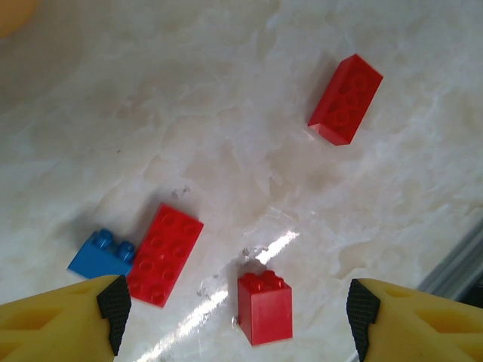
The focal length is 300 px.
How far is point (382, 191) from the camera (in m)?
0.27
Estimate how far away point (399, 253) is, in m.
0.28
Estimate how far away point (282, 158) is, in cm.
23.9
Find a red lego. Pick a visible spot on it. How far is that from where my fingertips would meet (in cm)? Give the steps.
Where the fingertips would meet: at (239, 291), depth: about 9.4 cm
Red lego: at (339, 112), depth: about 22.6 cm
Forward = object depth - fingertip depth = 22.6 - 9.4 = 13.2 cm
Right of the fingertips: about 7.8 cm
Down from the fingertips: about -8.8 cm
Straight-line distance = sqrt(forward^2 + right^2 + down^2) = sqrt(13.2^2 + 7.8^2 + (-8.8)^2) = 17.7 cm
